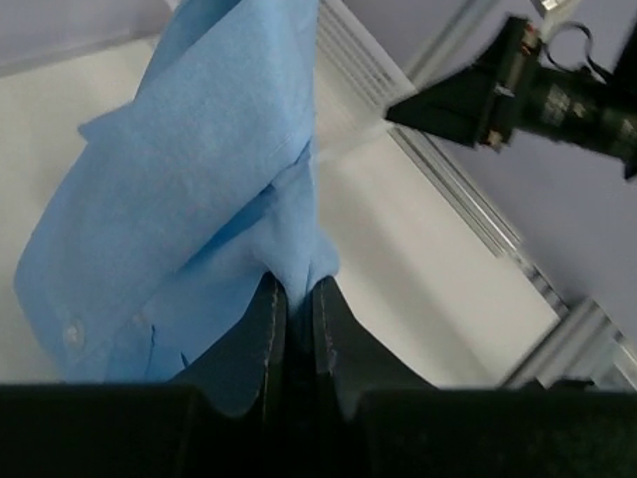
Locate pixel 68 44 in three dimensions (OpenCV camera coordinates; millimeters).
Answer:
(-349, -271, 737)

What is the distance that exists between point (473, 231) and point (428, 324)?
0.19 meters

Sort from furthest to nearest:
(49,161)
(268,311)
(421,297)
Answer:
(421,297)
(49,161)
(268,311)

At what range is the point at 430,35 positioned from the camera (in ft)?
2.60

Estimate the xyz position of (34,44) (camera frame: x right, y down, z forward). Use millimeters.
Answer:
(-383, -263, 713)

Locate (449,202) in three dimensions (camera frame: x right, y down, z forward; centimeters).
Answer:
(21.1, -6.0, 88.3)

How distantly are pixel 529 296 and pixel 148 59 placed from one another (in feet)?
2.24

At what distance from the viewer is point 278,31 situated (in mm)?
145

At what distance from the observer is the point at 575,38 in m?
0.71

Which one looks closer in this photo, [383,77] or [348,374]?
[348,374]

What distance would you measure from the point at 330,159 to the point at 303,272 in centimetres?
70.5

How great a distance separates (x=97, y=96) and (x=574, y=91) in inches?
23.17

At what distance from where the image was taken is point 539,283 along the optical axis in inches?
35.03

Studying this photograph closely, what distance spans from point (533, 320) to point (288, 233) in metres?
0.80

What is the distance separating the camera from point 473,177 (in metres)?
0.93

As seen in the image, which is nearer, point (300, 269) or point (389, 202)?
point (300, 269)

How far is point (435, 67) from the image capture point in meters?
0.84

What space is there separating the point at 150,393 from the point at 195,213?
0.417 feet

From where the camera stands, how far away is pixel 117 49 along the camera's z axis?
30.05 inches

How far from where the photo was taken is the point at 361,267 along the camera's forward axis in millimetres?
767

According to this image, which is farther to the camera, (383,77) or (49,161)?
(383,77)

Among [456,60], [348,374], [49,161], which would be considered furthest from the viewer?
[456,60]

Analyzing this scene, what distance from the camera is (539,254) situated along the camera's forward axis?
3.045 ft
